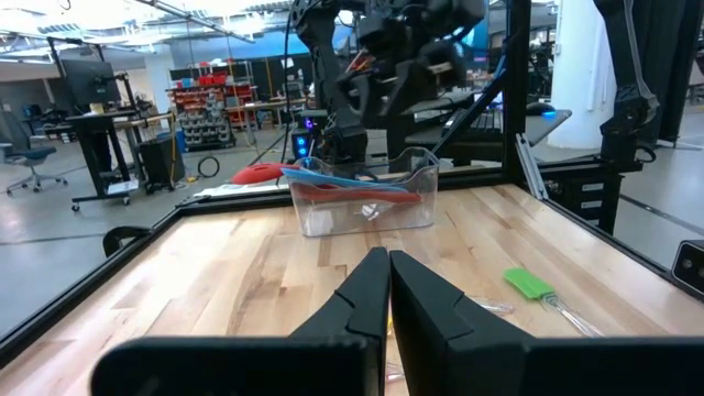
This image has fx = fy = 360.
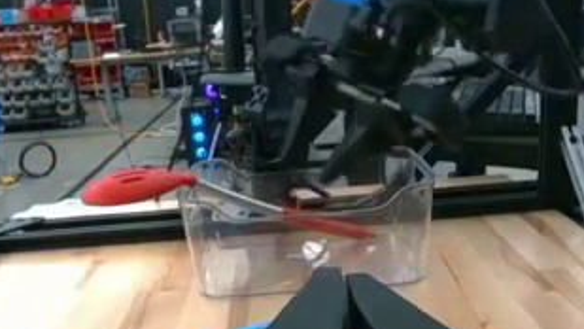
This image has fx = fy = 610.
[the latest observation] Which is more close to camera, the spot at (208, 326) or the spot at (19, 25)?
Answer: Of the spot at (208, 326) and the spot at (19, 25), the camera is closer to the spot at (208, 326).
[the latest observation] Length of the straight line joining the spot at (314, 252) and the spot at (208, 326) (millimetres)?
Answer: The direct distance between the spot at (314, 252) and the spot at (208, 326) works out to 113 mm.
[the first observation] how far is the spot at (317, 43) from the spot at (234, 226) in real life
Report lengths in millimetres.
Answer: The vector from the spot at (234, 226) to the spot at (317, 43) has a length of 373 mm.
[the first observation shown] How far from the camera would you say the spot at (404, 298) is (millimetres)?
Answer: The image puts the spot at (404, 298) at a depth of 82 mm.
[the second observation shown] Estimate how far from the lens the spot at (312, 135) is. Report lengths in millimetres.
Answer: The distance between the camera and the spot at (312, 135) comes out to 531 mm.
